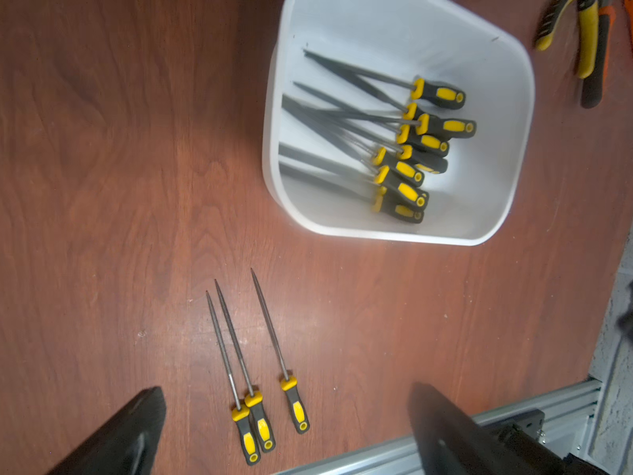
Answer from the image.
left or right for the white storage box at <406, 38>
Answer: right
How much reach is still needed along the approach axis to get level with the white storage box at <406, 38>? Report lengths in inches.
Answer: approximately 8.4 inches
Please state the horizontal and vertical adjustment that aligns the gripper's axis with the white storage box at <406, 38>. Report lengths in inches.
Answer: right: 4.0 inches; up: 5.2 inches
